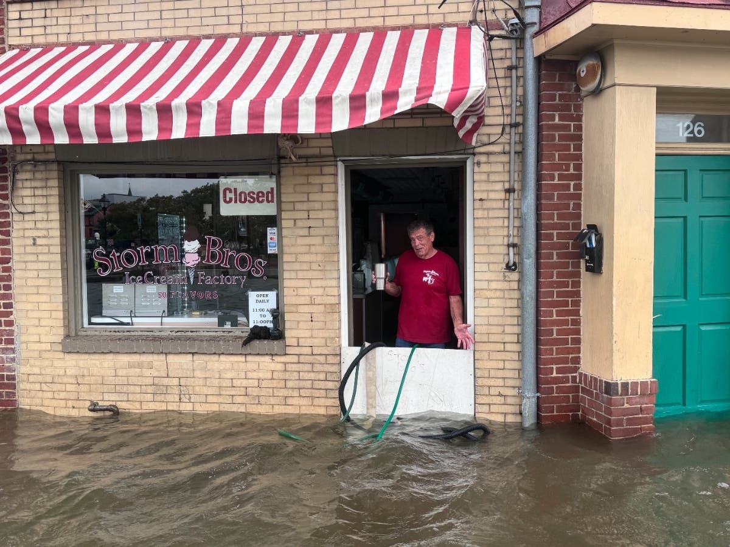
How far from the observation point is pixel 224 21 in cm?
538

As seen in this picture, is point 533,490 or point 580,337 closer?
point 533,490

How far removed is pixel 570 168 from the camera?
4.97m

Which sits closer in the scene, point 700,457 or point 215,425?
point 700,457

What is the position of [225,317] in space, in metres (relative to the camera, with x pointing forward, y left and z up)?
(5.82, 1.28, -0.40)

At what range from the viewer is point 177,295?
5887 millimetres

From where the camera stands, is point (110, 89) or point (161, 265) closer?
point (110, 89)

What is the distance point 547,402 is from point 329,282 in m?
2.00

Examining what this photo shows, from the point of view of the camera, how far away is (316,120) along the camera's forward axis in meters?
4.27

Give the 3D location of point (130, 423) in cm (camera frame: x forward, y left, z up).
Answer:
(538, 198, -127)

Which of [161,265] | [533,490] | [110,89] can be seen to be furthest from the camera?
[161,265]

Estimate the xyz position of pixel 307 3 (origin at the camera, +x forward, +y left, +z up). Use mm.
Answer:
(5258, 475, 2233)

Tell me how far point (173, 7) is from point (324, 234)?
233 centimetres

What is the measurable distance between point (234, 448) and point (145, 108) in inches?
100

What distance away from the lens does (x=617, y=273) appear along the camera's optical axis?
4582 mm

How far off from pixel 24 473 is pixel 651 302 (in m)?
4.60

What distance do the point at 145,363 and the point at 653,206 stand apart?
4.32 metres

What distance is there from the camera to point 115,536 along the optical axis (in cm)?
352

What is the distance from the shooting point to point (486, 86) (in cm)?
461

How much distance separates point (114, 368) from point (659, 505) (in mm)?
4387

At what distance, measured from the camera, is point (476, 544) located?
3383 mm

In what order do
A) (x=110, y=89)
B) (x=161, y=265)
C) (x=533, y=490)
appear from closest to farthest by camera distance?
(x=533, y=490) → (x=110, y=89) → (x=161, y=265)

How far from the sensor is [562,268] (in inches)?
197
